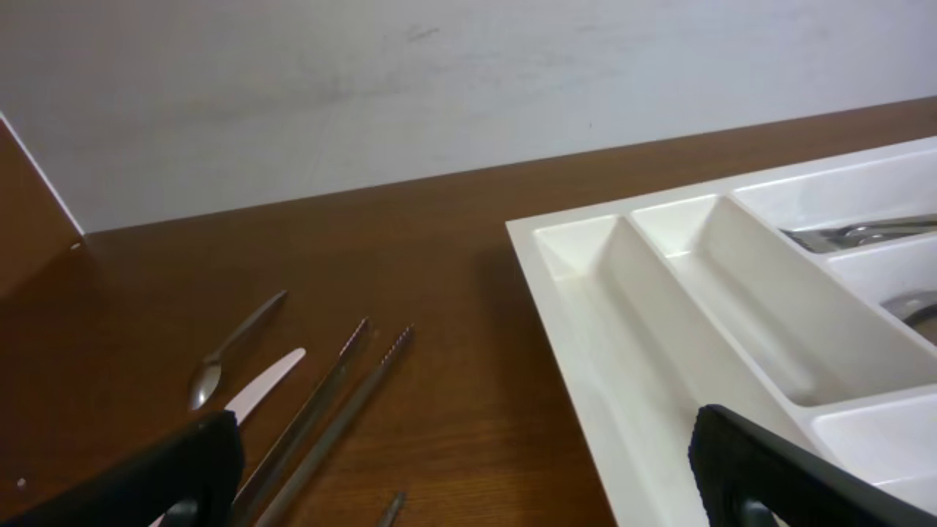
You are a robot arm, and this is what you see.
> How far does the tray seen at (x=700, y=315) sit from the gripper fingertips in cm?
23.4 centimeters
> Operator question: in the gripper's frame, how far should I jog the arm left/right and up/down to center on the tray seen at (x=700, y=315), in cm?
Right 13.8 centimeters / down 8.0 centimeters
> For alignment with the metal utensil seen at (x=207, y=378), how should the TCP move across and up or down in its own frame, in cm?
Left 19.9 centimeters / down 16.2 centimeters
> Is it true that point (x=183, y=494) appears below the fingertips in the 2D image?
Yes
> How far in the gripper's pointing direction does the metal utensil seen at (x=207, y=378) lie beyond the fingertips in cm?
21.2 centimeters
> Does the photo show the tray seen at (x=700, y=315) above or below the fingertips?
Above
